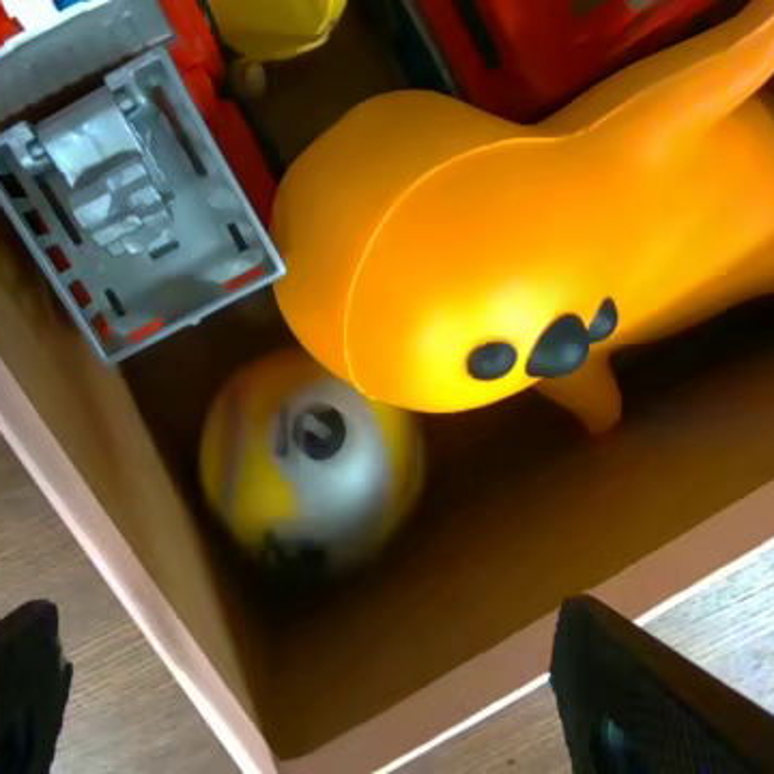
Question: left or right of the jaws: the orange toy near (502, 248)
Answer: Relative to my fingers, the orange toy near (502, 248) is on my right.

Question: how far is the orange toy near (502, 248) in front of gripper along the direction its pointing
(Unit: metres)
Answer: The remaining forward travel before the fingers are even with the orange toy near (502, 248) is 0.050 m.

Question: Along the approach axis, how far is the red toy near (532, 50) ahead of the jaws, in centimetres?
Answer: In the pointing direction, the distance still to close between the jaws and the red toy near (532, 50) is 9.9 cm.

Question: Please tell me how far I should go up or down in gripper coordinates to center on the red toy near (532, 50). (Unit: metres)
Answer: The gripper's vertical error to the red toy near (532, 50), expressed in its own frame, is 0.072 m up.

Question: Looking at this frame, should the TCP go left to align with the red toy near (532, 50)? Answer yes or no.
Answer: No

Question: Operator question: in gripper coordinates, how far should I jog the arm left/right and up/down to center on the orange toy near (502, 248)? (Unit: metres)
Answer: Aligning the claw with the orange toy near (502, 248) in gripper coordinates takes 0.033 m to the right and 0.041 m up.

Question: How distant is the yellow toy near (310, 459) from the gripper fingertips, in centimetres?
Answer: The yellow toy near (310, 459) is located 7.2 cm from the end effector's fingertips.

